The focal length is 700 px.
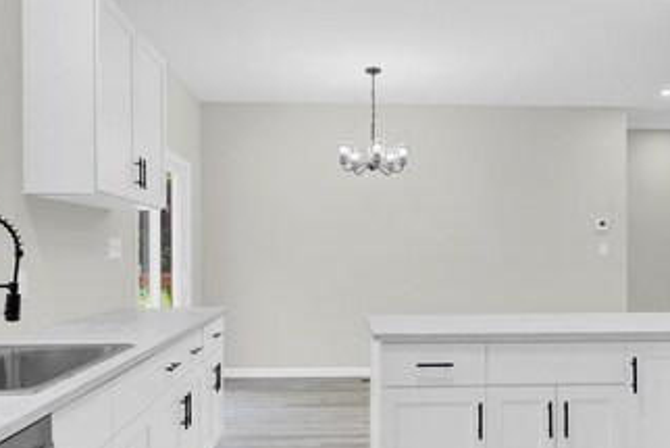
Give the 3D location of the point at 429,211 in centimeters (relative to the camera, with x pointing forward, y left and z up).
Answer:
(709, -98, 12)

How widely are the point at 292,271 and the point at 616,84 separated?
3.53 metres

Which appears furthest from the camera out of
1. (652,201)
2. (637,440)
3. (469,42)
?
(652,201)

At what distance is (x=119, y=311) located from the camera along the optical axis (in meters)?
4.23

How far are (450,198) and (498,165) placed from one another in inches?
23.8

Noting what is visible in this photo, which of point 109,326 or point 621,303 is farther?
point 621,303

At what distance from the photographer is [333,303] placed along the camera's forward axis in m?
7.00

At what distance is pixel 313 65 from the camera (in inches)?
224

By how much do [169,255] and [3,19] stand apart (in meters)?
3.59

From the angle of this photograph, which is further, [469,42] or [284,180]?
[284,180]

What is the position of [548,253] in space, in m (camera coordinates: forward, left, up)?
(7.09, -2.22, -0.31)

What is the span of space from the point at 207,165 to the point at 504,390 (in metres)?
4.85

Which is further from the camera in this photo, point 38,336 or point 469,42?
point 469,42

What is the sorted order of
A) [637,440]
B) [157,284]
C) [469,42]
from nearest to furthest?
[637,440] → [469,42] → [157,284]

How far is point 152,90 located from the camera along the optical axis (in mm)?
3971

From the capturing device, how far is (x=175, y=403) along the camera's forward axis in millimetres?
3042

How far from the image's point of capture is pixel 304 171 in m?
7.08

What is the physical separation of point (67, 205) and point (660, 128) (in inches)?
268

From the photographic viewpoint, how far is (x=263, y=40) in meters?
5.10

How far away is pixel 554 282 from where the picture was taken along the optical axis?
7.07 m

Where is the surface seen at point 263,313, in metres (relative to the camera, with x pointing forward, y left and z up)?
(6.98, 0.70, -0.90)

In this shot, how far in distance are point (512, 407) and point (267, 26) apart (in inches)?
121

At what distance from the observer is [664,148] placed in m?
8.01
